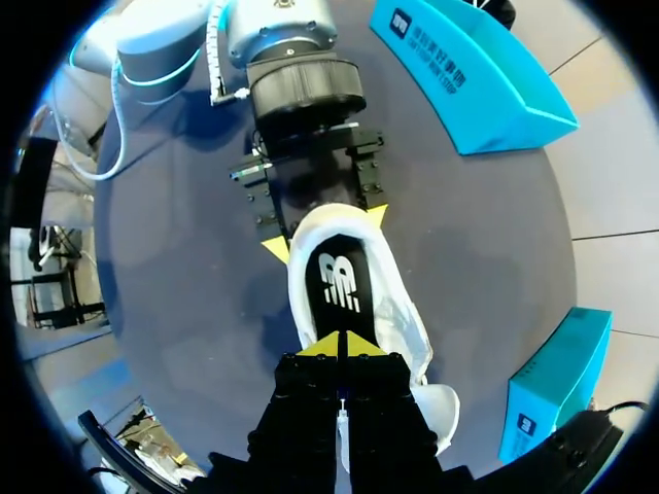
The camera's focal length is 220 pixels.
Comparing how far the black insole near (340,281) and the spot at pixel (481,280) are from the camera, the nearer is the black insole near (340,281).
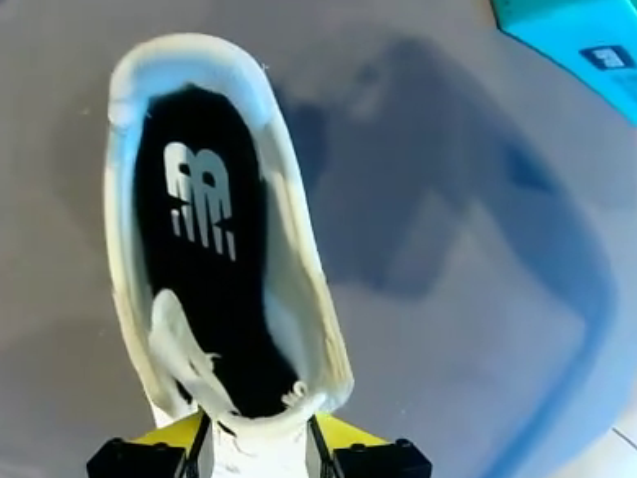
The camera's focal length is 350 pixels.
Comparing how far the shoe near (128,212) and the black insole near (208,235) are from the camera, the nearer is the shoe.
